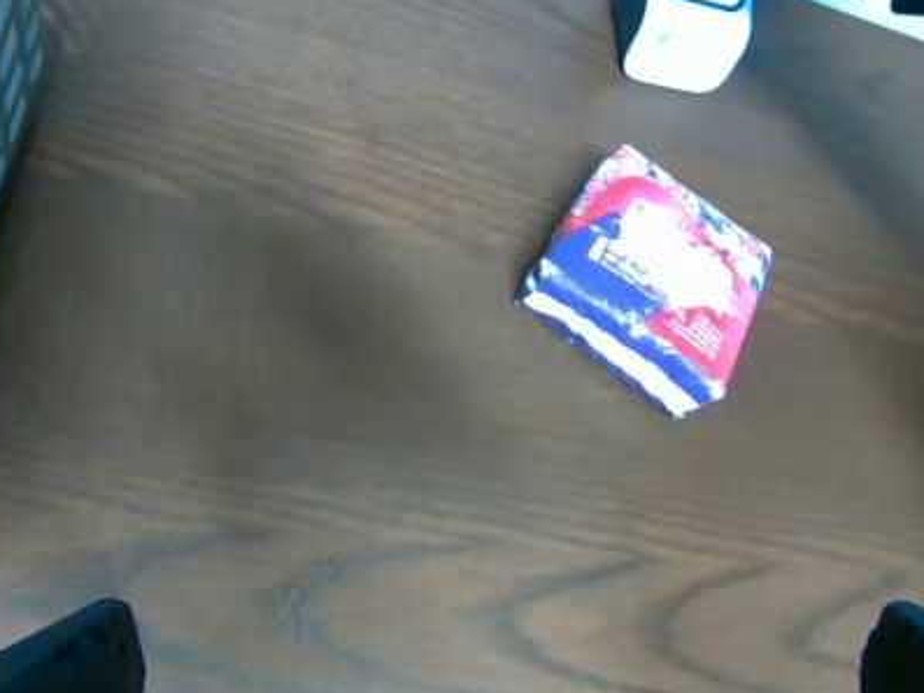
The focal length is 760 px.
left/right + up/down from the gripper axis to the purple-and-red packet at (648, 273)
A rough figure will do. right 9 cm; down 8 cm
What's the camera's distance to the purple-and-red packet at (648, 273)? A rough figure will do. 46 cm
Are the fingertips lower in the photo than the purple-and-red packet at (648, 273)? yes
